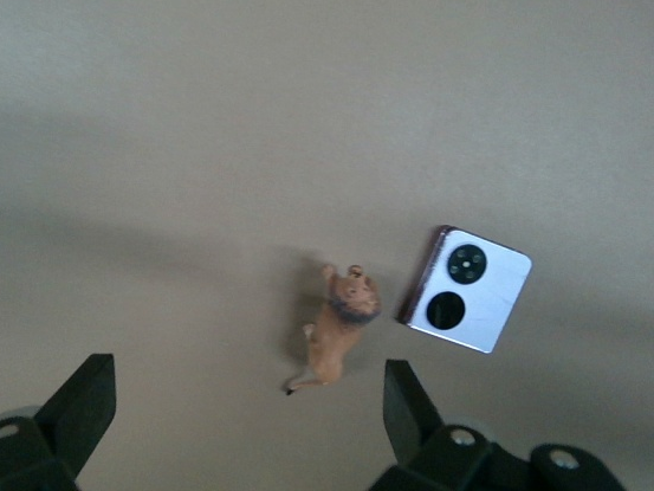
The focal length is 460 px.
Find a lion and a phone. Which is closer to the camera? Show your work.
Lion: pixel (341, 327), depth ≈ 30.5 cm
Phone: pixel (468, 288), depth ≈ 35.2 cm
Depths: 30.5 < 35.2
Answer: lion
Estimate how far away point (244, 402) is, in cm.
37.4
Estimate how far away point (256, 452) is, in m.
0.382
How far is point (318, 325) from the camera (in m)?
0.321
